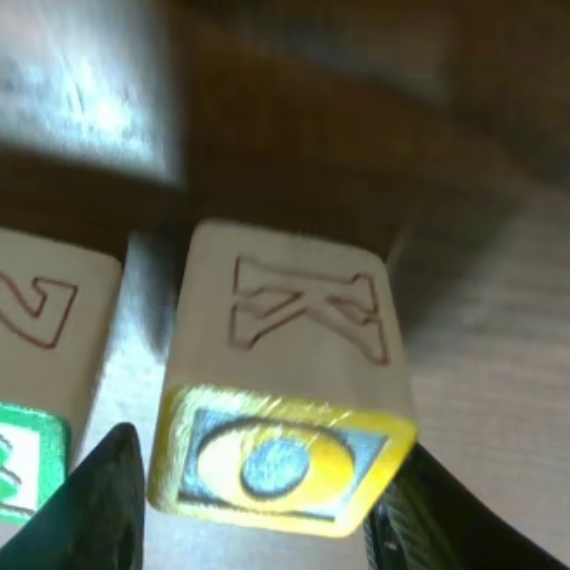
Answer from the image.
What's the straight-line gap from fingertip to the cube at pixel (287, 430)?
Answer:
Looks like 1.3in.
